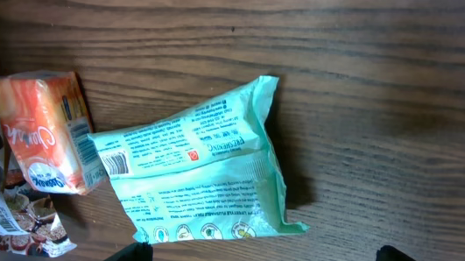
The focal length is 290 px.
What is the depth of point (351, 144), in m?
0.13
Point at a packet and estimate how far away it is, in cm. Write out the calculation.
Location: (192, 165)
Edge pixels: (184, 110), (209, 238)
Size in the image = √((209 − 184)² + (238 − 110)²) = 130 px
True size ≈ 6.7 cm
Depth = focal length × true size / size in the image = 290 × 6.7 / 130 = 14.9 cm
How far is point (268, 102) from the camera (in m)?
0.13
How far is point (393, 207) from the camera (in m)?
0.14
